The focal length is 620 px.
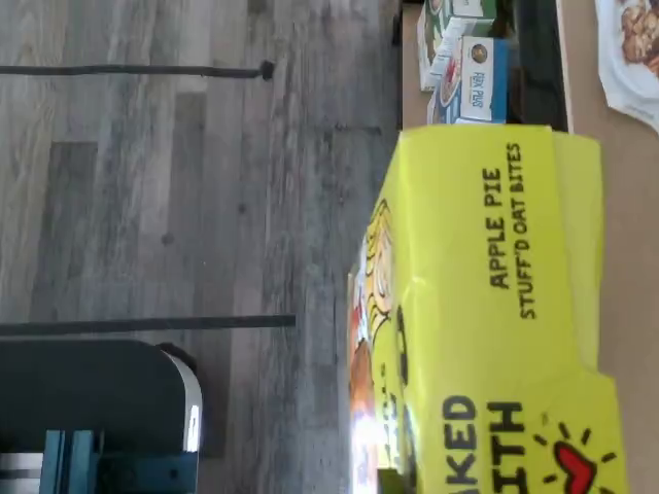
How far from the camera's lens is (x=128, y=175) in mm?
1083

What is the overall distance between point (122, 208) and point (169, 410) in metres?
0.519

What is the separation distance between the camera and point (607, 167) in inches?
12.54

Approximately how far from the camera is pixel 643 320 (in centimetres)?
29.3

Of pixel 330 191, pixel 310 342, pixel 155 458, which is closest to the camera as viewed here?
pixel 155 458

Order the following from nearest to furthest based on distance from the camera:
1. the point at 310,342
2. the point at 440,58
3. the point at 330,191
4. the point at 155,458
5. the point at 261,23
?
the point at 155,458 → the point at 440,58 → the point at 310,342 → the point at 330,191 → the point at 261,23

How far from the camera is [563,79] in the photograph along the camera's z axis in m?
0.341

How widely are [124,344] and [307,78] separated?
661 millimetres

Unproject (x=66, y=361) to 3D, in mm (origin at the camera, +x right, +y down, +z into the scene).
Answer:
(-287, 109, 660)

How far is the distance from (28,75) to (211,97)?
1.098 ft

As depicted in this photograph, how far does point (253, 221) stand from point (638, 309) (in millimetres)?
826

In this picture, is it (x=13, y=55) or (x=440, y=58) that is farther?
(x=13, y=55)

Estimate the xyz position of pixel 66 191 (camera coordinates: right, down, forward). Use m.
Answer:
(-0.466, -0.114, 1.072)

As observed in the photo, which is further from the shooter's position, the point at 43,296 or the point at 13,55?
the point at 13,55

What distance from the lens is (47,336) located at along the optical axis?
100.1cm

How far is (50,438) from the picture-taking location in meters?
0.586

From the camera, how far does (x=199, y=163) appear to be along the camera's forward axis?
1.093m

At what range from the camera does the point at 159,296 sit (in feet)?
3.360

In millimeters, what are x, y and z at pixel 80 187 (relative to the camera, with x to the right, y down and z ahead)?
(-443, -121, 1075)

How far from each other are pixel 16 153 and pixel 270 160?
1.442 ft

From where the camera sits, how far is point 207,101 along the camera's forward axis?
1128mm

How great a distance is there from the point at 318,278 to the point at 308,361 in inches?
5.51
